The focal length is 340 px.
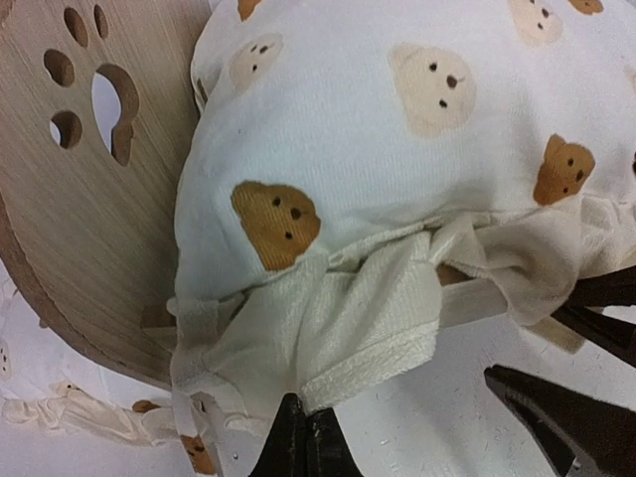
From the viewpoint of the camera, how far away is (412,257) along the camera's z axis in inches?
4.92

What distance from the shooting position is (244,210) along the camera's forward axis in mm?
125

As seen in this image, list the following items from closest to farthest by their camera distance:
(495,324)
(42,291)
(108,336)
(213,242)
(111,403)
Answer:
(42,291)
(108,336)
(213,242)
(111,403)
(495,324)

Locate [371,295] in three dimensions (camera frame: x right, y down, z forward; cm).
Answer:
(2.1, 2.1, 11.5)

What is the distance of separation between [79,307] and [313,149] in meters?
0.099

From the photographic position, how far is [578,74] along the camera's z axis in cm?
10.6

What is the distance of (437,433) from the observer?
195 mm

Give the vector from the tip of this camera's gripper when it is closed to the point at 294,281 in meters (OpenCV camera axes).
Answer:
(-0.005, -0.034, 0.035)

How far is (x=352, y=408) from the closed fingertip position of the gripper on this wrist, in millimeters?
142

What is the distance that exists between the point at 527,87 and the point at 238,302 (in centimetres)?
14.6

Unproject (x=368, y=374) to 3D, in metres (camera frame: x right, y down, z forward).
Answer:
(0.018, 0.042, 0.095)

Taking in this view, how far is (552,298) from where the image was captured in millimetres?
123

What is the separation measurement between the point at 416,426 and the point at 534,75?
0.718ft

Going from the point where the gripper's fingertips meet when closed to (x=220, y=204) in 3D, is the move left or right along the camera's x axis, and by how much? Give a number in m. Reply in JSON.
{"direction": "left", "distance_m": 0.033}

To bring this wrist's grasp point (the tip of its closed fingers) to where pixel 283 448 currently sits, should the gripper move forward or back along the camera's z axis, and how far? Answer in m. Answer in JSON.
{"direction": "back", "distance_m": 0.029}

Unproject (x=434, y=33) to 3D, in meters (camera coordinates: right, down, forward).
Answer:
(0.049, -0.079, 0.113)

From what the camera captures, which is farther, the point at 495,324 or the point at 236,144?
the point at 495,324

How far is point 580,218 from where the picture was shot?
133mm

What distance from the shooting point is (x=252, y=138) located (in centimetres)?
12.0

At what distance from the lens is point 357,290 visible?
0.117 metres

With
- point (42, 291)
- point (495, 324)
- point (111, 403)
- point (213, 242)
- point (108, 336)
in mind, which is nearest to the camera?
point (42, 291)

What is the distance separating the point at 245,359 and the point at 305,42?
125mm

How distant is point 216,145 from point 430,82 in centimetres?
8.5

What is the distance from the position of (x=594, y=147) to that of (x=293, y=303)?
150mm

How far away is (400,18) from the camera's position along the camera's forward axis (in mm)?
114

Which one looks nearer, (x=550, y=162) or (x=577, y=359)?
(x=550, y=162)

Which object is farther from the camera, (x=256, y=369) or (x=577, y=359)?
(x=577, y=359)
